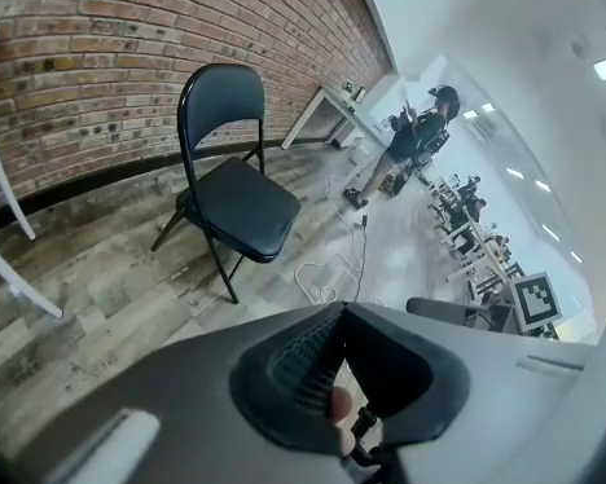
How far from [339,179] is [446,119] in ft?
4.415

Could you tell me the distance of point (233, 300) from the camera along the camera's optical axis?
924mm

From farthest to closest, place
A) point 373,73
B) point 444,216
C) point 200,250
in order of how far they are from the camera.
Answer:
point 444,216 → point 373,73 → point 200,250

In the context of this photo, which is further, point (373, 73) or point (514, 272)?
point (514, 272)

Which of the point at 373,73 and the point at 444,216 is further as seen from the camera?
the point at 444,216

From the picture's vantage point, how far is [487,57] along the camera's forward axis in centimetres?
108.4

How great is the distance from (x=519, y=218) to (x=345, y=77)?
433.1 cm

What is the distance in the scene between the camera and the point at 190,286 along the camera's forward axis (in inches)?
33.89

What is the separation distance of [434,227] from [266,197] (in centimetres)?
416.6

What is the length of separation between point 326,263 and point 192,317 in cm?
89.2

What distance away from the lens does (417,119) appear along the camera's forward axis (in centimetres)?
131.8

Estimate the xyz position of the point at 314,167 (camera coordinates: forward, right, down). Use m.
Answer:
(2.049, 0.103, -0.810)

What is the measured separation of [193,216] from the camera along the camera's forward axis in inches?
23.97

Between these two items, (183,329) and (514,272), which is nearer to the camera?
(183,329)

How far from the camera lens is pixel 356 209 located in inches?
81.81

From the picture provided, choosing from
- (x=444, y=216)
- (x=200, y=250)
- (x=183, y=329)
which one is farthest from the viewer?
(x=444, y=216)

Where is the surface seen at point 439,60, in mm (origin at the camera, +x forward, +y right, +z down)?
(1599, 1817, -2546)

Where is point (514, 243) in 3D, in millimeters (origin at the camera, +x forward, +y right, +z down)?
(2679, 4324, 236)

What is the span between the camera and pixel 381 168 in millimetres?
1676

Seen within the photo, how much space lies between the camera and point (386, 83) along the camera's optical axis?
6.298ft

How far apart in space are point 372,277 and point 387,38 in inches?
81.13

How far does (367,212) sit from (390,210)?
710 millimetres

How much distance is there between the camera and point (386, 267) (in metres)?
1.793
